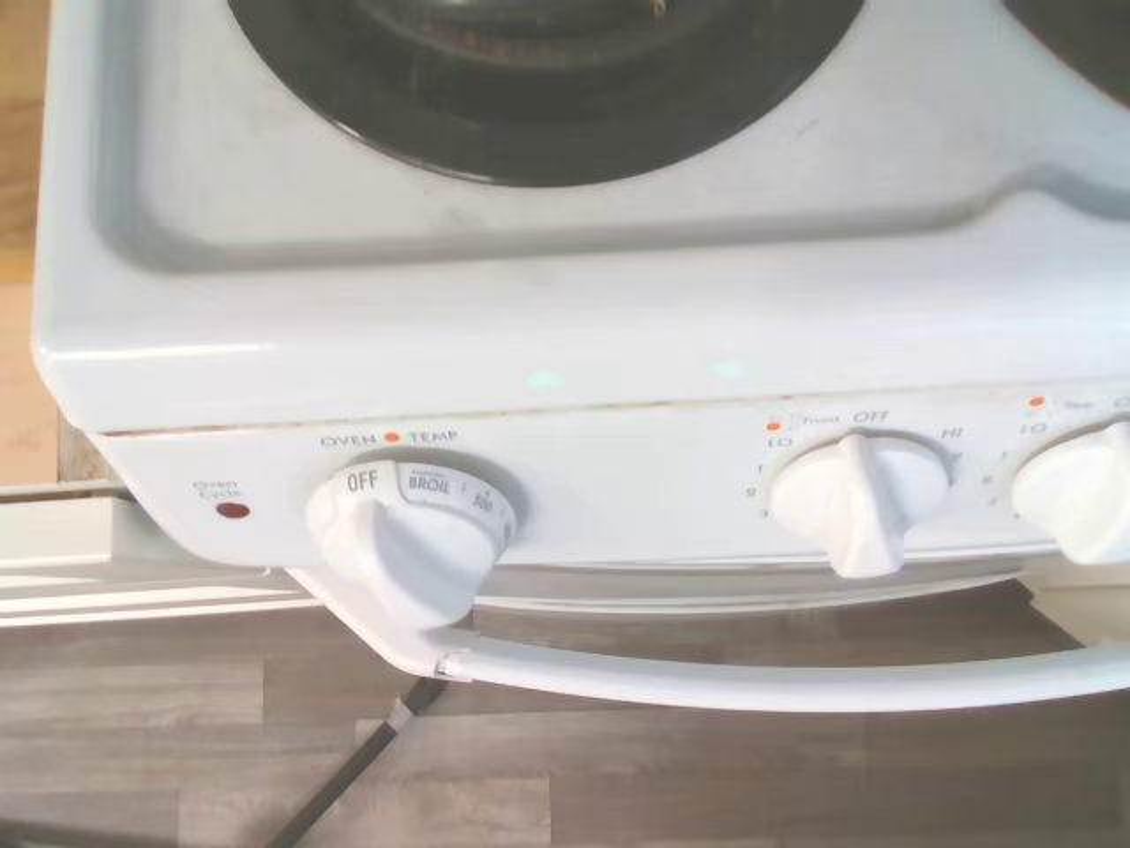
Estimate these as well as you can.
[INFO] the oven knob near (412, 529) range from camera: 29.7 cm
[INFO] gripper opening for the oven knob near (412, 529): 5.4 cm
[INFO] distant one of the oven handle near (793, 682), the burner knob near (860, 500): the oven handle
